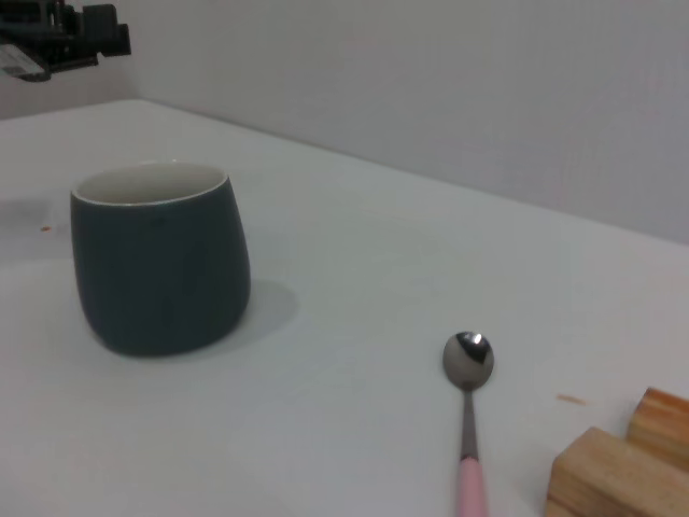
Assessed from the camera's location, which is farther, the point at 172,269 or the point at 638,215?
the point at 638,215

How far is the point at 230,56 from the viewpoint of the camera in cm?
77.3

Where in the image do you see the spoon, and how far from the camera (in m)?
[468, 367], 0.321 m

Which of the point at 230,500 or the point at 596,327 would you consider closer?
the point at 230,500

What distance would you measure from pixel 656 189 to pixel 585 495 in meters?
0.30

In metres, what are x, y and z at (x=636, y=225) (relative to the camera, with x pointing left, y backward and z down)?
(-0.211, -0.486, -0.025)

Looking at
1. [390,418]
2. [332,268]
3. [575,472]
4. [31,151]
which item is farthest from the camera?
[31,151]

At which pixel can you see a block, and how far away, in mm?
(614, 474), 230 mm

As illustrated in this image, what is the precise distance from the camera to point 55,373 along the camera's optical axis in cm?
34.2

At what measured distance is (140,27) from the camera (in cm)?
88.6

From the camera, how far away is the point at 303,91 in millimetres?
705

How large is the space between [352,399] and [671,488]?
5.65 inches

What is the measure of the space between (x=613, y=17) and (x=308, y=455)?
0.35 metres

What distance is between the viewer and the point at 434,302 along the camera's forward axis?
402mm

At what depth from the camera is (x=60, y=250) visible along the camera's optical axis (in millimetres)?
483

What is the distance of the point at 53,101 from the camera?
1.15m

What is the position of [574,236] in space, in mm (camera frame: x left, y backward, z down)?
(-165, -487, -18)

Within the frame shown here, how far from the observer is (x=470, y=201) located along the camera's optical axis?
0.56m

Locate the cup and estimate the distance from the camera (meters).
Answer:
(163,260), 0.328 meters
